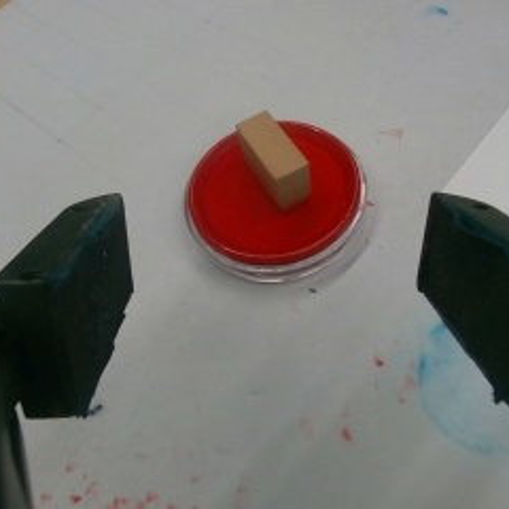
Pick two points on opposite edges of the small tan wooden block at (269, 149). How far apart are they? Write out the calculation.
True size ≈ 4.0 cm
Endpoints: (249, 119), (303, 200)
Apparent size = √((303 − 249)² + (200 − 119)²) = 97 px
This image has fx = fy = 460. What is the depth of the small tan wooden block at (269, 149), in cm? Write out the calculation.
Distance from the camera = focal length × true size ÷ apparent size = 460 × 4.0 ÷ 97 = 19.0 cm
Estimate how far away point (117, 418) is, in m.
0.177
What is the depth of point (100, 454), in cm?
17.2
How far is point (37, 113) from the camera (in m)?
0.272
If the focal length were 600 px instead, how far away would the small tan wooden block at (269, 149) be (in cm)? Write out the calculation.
Distance from the camera = focal length × true size ÷ apparent size = 600 × 4.0 ÷ 97 = 24.7 cm
